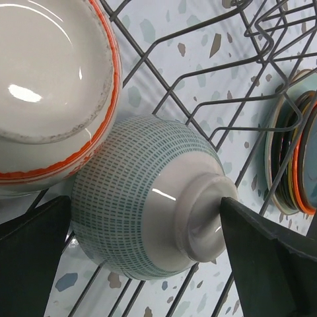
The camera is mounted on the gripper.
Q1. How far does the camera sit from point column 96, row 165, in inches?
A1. approximately 5.1 in

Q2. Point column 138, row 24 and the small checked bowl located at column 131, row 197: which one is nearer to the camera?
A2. the small checked bowl located at column 131, row 197

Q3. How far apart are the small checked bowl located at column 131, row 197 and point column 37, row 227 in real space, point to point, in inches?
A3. approximately 1.6 in

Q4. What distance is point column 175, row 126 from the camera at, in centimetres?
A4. approximately 14.8 cm

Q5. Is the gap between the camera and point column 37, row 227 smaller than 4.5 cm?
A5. no

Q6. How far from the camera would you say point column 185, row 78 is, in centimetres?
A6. approximately 22.5 cm

